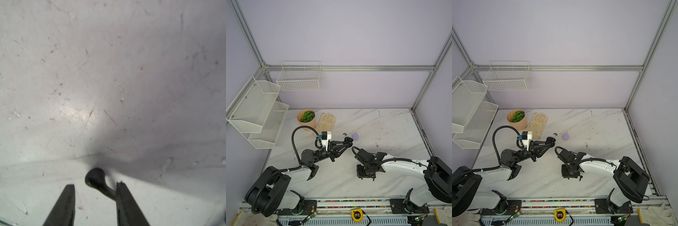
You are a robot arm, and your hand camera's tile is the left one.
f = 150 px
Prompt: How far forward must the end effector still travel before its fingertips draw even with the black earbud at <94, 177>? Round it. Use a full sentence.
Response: To be level with the black earbud at <94, 177>, the gripper must still advance 1 centimetre.

